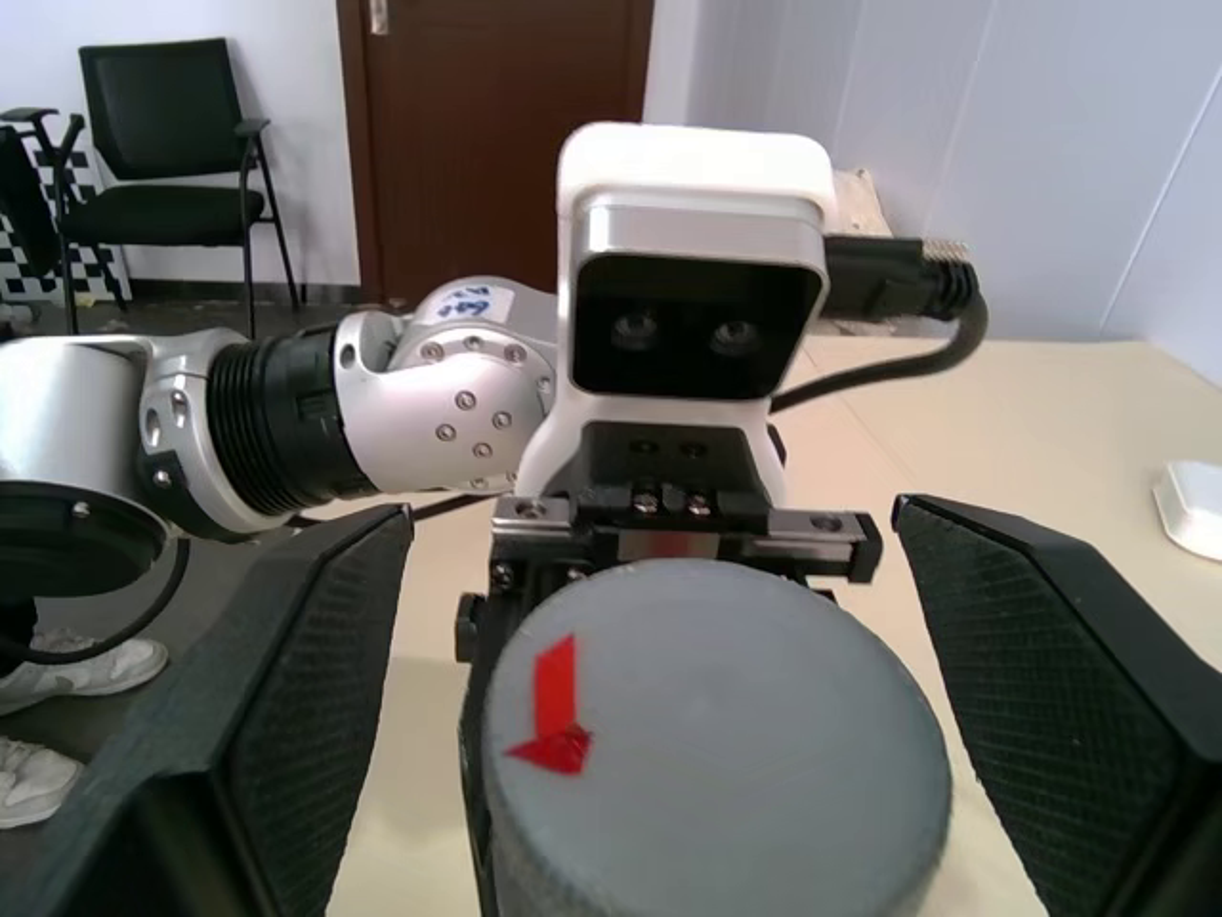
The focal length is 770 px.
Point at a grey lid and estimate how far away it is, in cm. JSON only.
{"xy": [766, 774], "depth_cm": 6.8}
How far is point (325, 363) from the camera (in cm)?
22.2
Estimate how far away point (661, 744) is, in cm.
6.9
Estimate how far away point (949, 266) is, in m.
0.14
